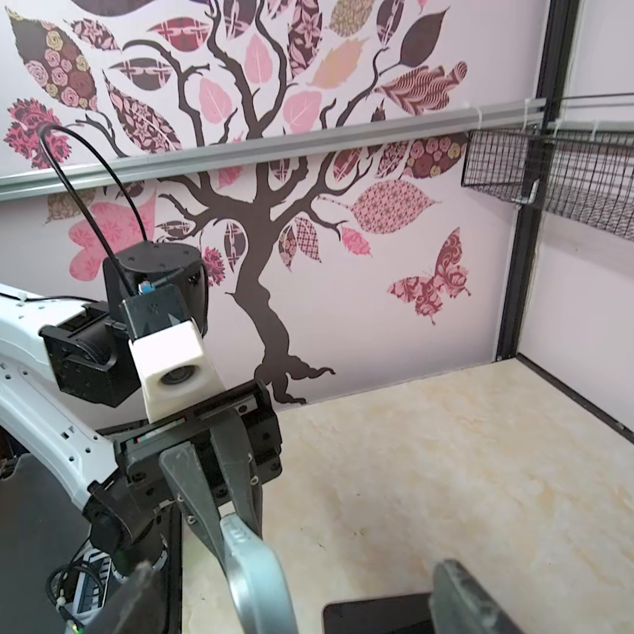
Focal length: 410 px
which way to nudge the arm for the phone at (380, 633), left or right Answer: right
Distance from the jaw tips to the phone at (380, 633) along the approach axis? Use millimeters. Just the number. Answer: 204
